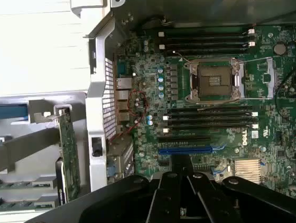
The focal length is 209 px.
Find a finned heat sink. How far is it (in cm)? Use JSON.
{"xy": [250, 167], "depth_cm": 36.1}
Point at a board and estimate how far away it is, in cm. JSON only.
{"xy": [148, 84], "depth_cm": 36.1}
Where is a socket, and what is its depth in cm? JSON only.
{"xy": [215, 79], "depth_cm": 35.6}
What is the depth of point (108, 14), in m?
0.211
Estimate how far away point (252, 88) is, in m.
0.362
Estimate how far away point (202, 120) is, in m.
0.361
